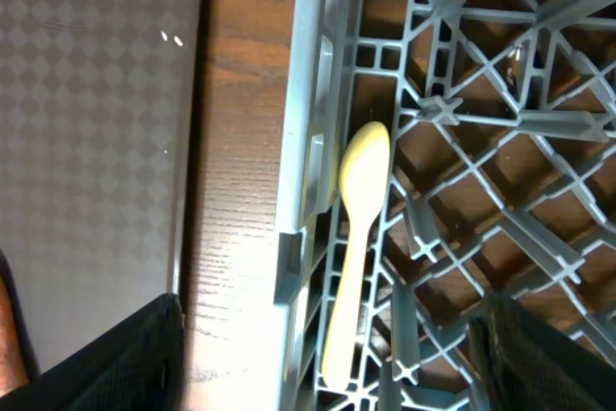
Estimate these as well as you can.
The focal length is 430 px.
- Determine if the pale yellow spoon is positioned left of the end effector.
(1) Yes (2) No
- (2) No
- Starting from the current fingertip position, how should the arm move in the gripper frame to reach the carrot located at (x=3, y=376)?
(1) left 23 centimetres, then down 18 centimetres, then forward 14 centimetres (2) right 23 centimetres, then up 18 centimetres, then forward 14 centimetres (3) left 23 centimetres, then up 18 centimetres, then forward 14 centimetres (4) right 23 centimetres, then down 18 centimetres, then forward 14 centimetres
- (1) left 23 centimetres, then down 18 centimetres, then forward 14 centimetres
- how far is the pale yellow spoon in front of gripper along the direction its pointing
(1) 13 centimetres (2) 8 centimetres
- (1) 13 centimetres
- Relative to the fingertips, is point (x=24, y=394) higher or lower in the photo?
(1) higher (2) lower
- (2) lower
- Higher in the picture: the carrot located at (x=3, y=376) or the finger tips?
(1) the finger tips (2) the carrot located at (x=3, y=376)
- (1) the finger tips
